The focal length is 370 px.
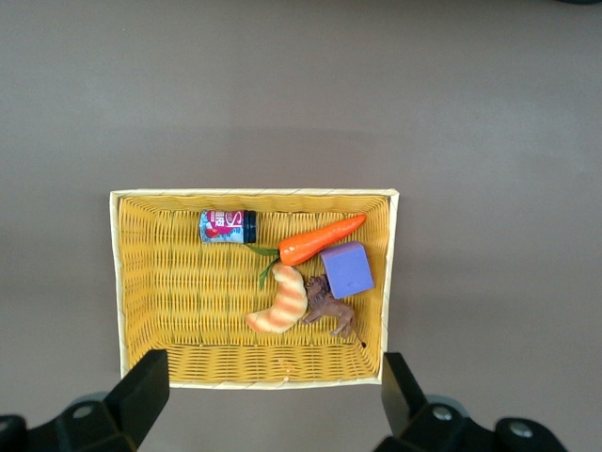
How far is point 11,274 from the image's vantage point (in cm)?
54.9

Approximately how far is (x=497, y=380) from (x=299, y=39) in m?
0.64

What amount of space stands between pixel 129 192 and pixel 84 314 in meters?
0.23

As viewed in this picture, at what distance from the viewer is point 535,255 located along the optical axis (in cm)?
59.6

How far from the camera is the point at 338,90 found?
541 mm

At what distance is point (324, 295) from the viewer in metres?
0.55

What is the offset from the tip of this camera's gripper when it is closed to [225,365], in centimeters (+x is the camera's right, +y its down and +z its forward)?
(-10.9, 15.2, 39.1)

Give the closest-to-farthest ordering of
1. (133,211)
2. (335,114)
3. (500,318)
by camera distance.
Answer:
(133,211)
(335,114)
(500,318)

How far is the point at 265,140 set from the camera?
0.54m

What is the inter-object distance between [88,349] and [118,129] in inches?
13.65

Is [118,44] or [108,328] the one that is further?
[108,328]

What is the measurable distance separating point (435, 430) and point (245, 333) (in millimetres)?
517

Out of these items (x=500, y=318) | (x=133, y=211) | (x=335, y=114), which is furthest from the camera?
(x=500, y=318)

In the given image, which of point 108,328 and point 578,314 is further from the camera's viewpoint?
point 578,314

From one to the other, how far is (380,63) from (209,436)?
0.66m

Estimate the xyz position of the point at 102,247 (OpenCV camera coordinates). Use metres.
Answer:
(-0.305, 0.030, 0.551)

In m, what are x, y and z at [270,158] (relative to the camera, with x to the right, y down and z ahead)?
(-0.050, -0.103, 0.548)

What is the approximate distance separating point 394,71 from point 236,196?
301mm

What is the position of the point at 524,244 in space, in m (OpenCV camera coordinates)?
(0.362, 0.028, 0.592)

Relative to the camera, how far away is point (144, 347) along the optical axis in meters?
0.56

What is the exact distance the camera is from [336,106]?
54.4 cm

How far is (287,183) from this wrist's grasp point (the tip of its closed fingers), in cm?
41.1

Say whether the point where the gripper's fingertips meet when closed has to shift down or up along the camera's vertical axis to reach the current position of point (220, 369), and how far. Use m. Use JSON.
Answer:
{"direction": "down", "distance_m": 0.156}

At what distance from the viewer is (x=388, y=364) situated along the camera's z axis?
13.5cm

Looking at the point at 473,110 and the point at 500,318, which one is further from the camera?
the point at 500,318

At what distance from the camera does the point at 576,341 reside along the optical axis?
2.039ft

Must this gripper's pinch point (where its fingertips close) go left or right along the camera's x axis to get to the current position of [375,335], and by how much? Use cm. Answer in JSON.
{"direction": "right", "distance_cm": 11.9}
